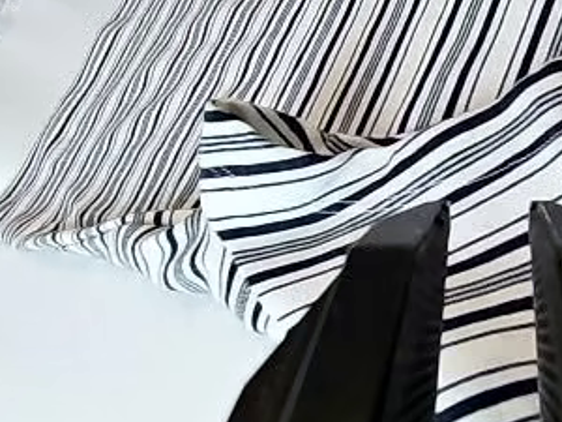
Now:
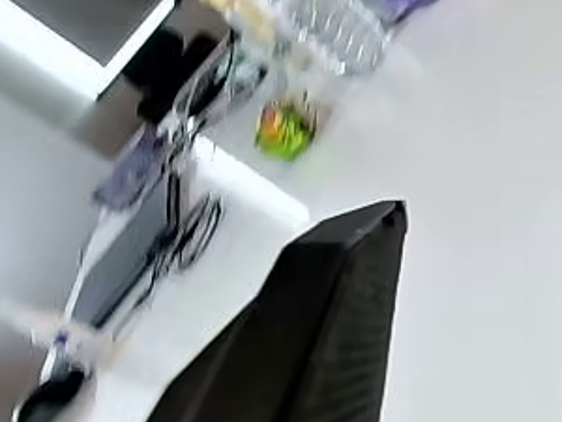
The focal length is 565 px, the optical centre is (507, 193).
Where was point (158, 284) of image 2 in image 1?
out of view
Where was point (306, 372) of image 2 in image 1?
on the gripper
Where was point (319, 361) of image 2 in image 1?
on the gripper
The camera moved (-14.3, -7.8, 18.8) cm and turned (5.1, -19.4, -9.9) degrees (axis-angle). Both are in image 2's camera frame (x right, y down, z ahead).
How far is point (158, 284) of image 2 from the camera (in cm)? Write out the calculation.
Match in image 1: out of view, so can't triangulate
Estimated depth ≈ 69.6 cm
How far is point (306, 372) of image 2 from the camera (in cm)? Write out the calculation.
Match in image 1: it moves with the camera, so can't triangulate
Estimated depth ≈ 6.0 cm
